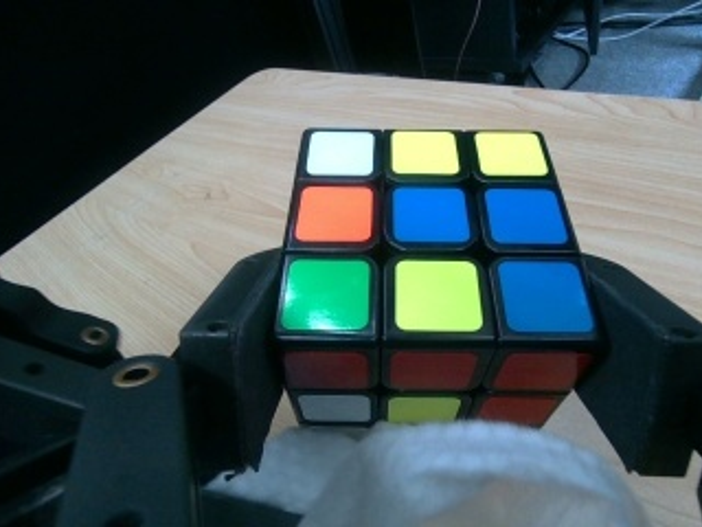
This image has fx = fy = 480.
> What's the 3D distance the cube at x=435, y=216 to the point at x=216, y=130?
Just about 44.0 centimeters.
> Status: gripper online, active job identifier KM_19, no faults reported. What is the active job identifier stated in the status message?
KM_19
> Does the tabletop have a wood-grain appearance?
Yes, the tabletop has a wood-grain appearance.
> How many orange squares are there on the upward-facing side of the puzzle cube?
There is one orange square on that side.
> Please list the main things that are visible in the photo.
Puzzle cube, black gripper, wooden tabletop, white fabric-like item, cables
